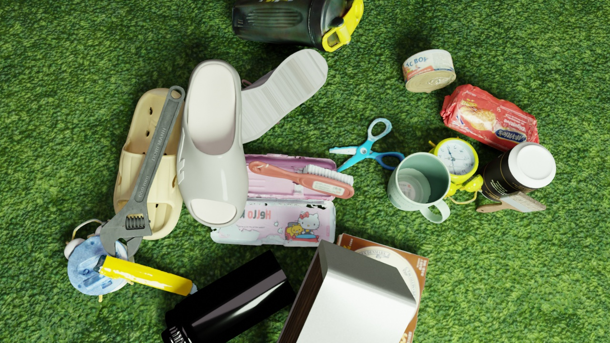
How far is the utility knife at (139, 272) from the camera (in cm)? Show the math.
Edges: (97, 262), (197, 290)
True span across the line of sight: about 15.6 cm
Apparent span = sqrt((197 - 97)^2 + (290 - 262)^2) = 104 px
Focal length: about 440 px
Depth = focal length * true span / apparent span = 440 * 15.6 / 104 = 66.0 cm
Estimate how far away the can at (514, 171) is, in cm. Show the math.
Edges: (481, 187), (555, 161)
True span across the line of sight: about 12.5 cm
Apparent span = sqrt((555 - 481)^2 + (187 - 161)^2) = 78 px
Depth = focal length * true span / apparent span = 440 * 12.5 / 78 = 70.5 cm
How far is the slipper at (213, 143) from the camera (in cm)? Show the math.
Edges: (213, 59), (213, 227)
True span across the line of sight: about 25.4 cm
Apparent span = 227 - 59 = 168 px
Depth = focal length * true span / apparent span = 440 * 25.4 / 168 = 66.5 cm
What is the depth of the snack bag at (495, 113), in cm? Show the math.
Edges: (444, 98), (538, 141)
True span across the line of sight: about 17.8 cm
Apparent span = sqrt((538 - 444)^2 + (141 - 98)^2) = 103 px
Depth = focal length * true span / apparent span = 440 * 17.8 / 103 = 76.0 cm
